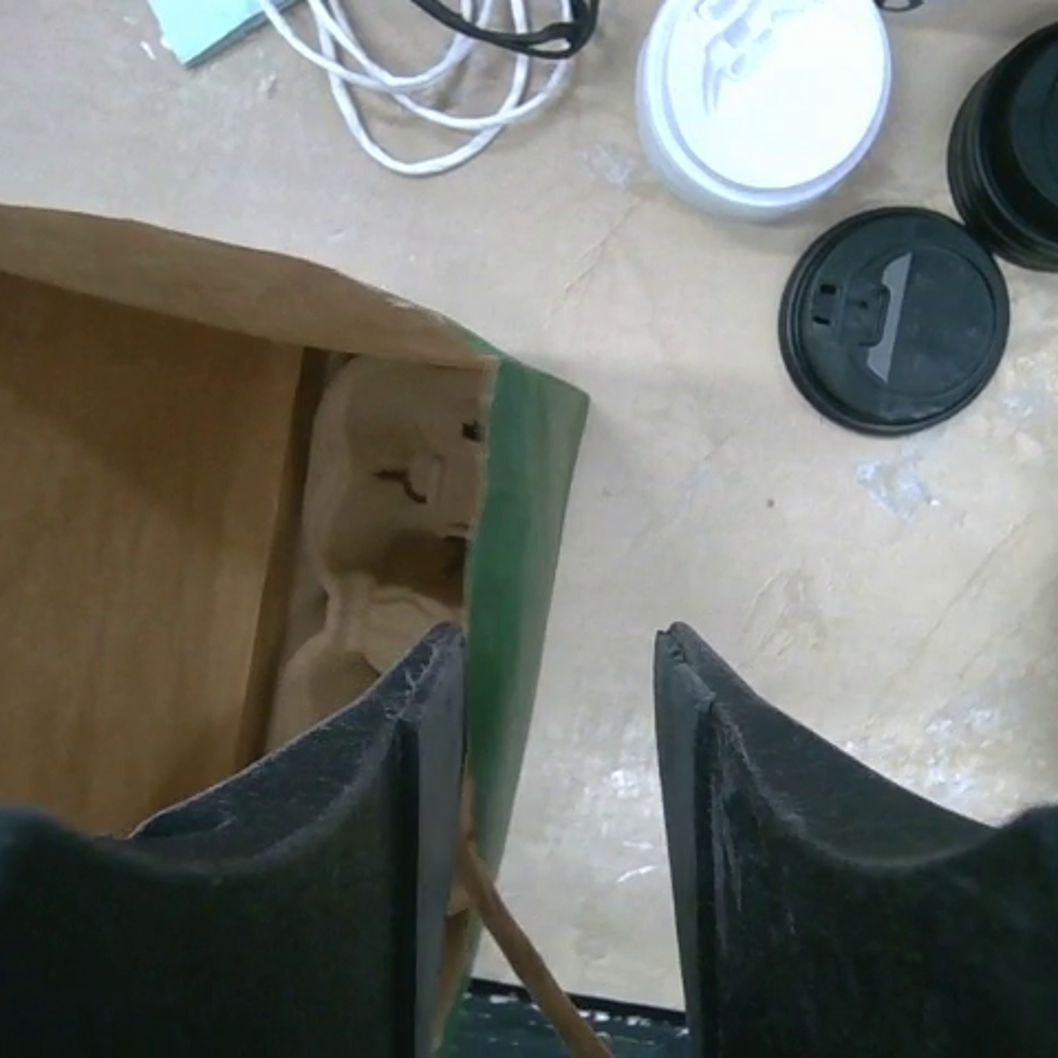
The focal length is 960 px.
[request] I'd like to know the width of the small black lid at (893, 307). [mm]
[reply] 86 mm
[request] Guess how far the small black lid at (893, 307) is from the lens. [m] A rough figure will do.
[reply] 0.37 m
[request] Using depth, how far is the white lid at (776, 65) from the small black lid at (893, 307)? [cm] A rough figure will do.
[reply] 10 cm
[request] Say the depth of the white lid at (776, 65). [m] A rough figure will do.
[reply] 0.33 m
